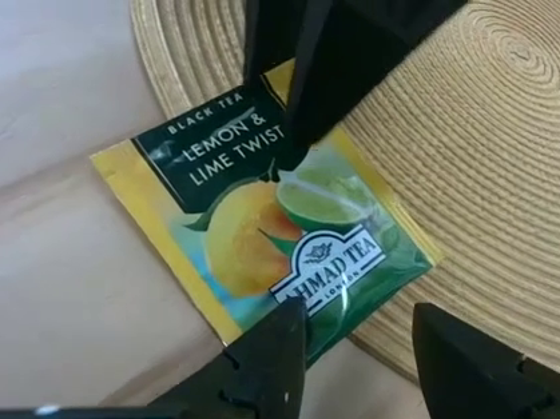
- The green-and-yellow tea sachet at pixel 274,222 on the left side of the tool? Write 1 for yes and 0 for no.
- 1
